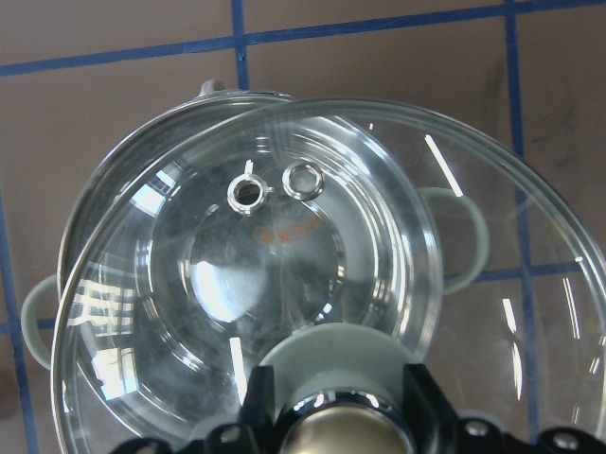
Q: Estimate the camera's range to pixel (403, 293).
A: 0.273 meters
B: 0.151 meters
C: 0.494 meters
A: A
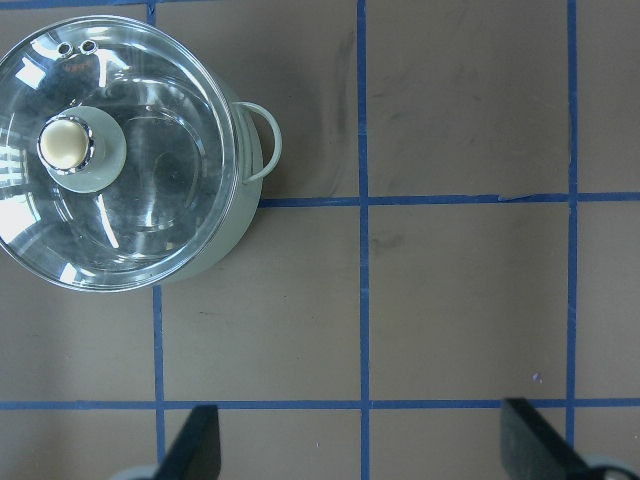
Q: Estimate the camera's range to pixel (283, 77).
A: 1.145 meters
B: 0.524 meters
A: B
